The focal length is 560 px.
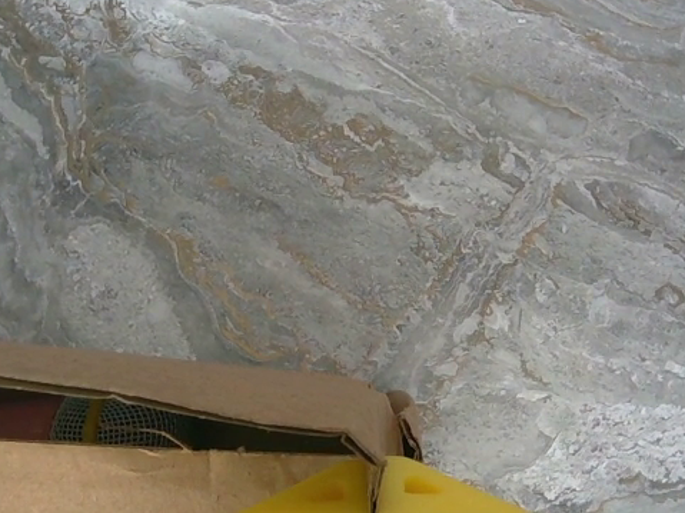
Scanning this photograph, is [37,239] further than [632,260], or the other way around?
[37,239]

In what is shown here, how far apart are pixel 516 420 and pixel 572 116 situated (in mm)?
163

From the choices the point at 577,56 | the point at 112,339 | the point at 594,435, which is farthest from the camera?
the point at 577,56

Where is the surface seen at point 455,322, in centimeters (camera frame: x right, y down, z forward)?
(5.6, 3.3, 27.4)

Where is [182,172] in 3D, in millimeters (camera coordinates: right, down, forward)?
(-85, -45, 303)

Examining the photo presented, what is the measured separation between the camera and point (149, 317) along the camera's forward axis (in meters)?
0.28

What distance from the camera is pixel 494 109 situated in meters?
0.30

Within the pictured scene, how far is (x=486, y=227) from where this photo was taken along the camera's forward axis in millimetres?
285

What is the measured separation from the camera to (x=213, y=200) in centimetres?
29.8

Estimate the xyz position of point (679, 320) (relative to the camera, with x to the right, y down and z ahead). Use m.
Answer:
(0.167, 0.032, 0.266)

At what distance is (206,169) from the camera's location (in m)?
0.30

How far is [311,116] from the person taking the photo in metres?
0.31

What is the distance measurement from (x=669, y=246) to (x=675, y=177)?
1.49 inches

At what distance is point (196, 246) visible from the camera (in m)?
0.29

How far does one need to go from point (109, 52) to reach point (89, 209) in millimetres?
93

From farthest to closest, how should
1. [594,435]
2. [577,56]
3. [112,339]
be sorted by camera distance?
[577,56]
[112,339]
[594,435]

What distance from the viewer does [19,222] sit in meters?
0.30

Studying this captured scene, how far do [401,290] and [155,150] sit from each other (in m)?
0.15

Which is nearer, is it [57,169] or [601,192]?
[601,192]

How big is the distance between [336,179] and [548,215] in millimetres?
111

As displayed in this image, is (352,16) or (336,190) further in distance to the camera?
(352,16)

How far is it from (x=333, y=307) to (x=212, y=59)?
0.16m

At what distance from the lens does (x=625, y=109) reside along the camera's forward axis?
0.970ft
